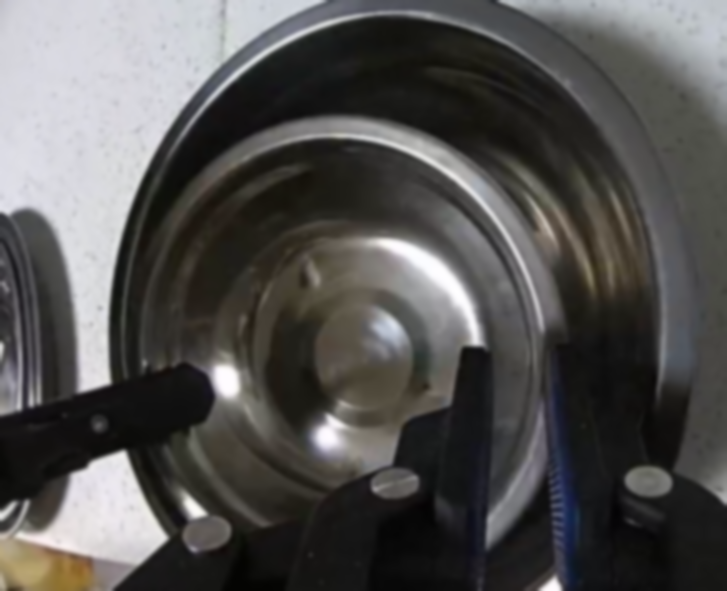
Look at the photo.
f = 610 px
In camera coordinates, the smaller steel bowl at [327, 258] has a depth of 180 mm.
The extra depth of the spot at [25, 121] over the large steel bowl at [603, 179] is 271 mm.
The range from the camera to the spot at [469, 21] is 140 mm.
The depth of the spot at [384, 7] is 154 mm.
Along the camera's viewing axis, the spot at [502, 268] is 142 mm out.
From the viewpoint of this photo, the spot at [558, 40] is 130 mm away.
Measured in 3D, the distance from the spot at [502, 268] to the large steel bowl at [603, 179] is 32 mm.
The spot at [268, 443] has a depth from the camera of 182 mm.
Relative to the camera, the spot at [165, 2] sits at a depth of 309 mm.
